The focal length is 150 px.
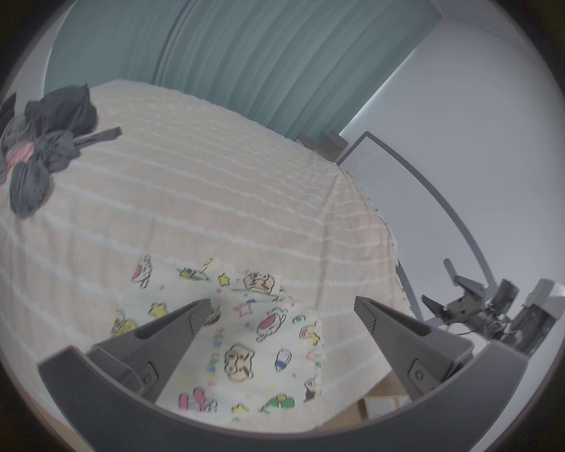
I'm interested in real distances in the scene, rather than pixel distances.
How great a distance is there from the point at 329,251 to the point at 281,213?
189 mm

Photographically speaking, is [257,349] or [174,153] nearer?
[257,349]

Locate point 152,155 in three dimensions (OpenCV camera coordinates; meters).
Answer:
(-0.345, -0.187, 0.307)

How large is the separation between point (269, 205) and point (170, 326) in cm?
40.7

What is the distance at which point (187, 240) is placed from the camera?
9.79 inches

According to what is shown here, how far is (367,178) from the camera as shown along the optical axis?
3.525 ft

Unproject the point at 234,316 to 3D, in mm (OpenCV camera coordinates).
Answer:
(-61, 118, 177)

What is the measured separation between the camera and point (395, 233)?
81.8cm

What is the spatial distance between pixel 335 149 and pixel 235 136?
1093 mm

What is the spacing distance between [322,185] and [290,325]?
2.267ft

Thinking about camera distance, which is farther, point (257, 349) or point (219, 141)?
point (219, 141)

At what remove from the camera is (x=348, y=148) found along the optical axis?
131.0 centimetres

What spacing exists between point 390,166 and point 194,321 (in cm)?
129.2

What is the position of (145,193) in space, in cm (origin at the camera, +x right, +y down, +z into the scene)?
(-28.2, -6.7, 24.6)

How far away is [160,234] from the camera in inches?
8.87

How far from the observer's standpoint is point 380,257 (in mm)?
568

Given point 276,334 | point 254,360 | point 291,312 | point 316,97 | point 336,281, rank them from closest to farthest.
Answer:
point 254,360, point 276,334, point 291,312, point 336,281, point 316,97

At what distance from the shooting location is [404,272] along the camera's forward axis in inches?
28.23

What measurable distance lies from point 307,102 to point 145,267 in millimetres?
1623

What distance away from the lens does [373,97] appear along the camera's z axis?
110.8 cm

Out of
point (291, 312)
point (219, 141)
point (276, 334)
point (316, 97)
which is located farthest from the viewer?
point (316, 97)

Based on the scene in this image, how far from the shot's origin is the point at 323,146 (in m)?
1.506

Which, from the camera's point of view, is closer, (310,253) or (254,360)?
(254,360)
